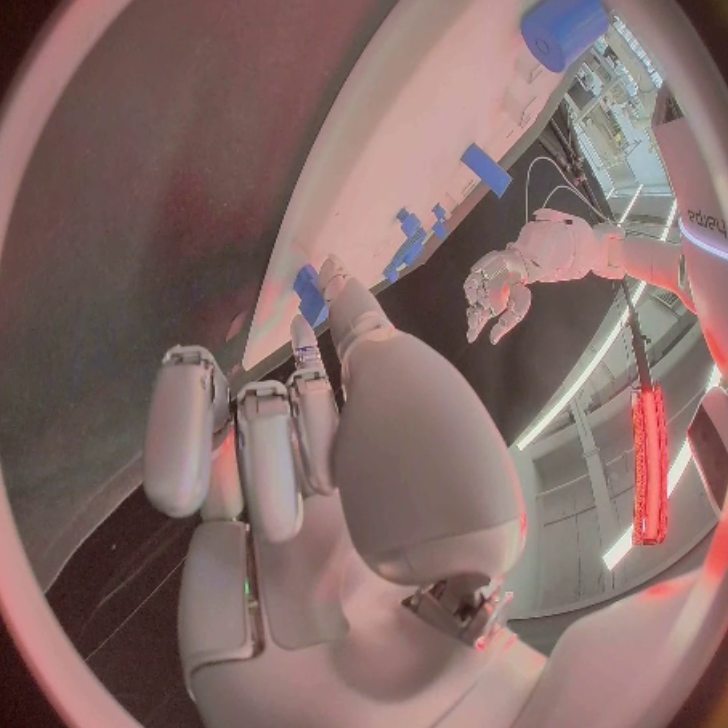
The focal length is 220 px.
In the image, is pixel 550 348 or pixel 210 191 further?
pixel 550 348

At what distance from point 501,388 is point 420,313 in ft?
1.99

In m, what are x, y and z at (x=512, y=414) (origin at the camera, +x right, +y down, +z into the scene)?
(0.917, 0.254, 1.144)

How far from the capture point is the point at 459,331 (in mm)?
1108

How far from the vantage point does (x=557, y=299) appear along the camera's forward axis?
3.120 ft

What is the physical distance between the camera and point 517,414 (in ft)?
3.73

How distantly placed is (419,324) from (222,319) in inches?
43.85

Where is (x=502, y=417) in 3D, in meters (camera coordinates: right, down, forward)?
(0.854, 0.269, 1.161)

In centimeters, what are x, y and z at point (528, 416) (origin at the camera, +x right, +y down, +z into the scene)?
(103.8, 26.9, 112.4)

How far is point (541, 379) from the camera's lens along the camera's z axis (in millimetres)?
1062

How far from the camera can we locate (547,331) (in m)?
1.00

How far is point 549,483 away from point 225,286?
3237mm

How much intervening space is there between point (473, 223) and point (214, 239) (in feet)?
3.02

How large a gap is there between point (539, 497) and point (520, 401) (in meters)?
1.78

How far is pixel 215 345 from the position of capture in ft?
0.38

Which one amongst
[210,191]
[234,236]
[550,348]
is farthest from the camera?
[550,348]

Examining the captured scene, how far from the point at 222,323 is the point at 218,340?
1.5 centimetres

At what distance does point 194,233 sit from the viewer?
0.175ft

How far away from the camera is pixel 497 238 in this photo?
707 millimetres

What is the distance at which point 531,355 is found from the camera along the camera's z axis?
1050 mm

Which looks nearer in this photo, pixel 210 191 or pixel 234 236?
pixel 210 191

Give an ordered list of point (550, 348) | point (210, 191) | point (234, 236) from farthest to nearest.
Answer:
point (550, 348), point (234, 236), point (210, 191)

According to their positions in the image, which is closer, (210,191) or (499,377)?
(210,191)
